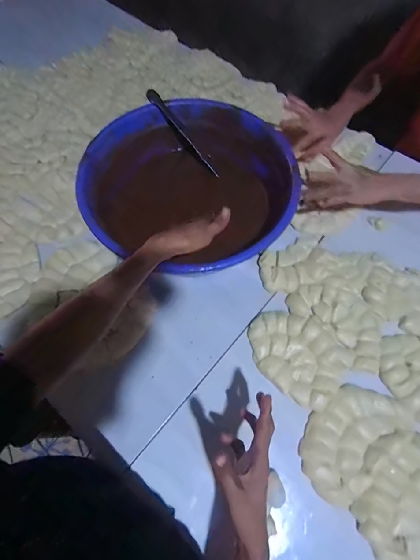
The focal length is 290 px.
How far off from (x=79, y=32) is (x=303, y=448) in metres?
1.851

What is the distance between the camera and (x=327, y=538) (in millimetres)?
463

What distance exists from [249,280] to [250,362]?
17.2 cm

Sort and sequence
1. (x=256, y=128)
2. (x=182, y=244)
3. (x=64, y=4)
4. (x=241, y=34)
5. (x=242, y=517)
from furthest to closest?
1. (x=64, y=4)
2. (x=241, y=34)
3. (x=256, y=128)
4. (x=182, y=244)
5. (x=242, y=517)

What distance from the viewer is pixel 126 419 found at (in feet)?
1.689

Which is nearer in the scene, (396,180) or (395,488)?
(395,488)

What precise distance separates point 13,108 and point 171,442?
3.126 feet

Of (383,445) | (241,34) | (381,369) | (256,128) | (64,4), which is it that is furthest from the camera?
(64,4)

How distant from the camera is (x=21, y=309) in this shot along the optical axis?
1.944ft

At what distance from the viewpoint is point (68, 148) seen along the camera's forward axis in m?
0.773

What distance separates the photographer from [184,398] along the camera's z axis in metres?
0.537

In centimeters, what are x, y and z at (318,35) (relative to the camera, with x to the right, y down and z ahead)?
(36.7, -82.4, 97.4)

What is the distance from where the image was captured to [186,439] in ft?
1.685

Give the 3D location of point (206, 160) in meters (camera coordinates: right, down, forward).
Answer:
(-0.009, -0.293, 0.711)

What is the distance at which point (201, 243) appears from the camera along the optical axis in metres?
0.440

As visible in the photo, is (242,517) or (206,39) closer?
(242,517)

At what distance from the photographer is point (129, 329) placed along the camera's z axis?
21.96 inches

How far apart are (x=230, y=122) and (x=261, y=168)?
12.6cm

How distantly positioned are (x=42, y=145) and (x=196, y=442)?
0.798 meters

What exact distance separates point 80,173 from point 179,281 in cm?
28.7

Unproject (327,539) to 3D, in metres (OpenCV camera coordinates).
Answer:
(0.186, 0.412, 0.462)

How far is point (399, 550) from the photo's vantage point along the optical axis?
44.1 cm

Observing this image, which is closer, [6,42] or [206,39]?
[206,39]
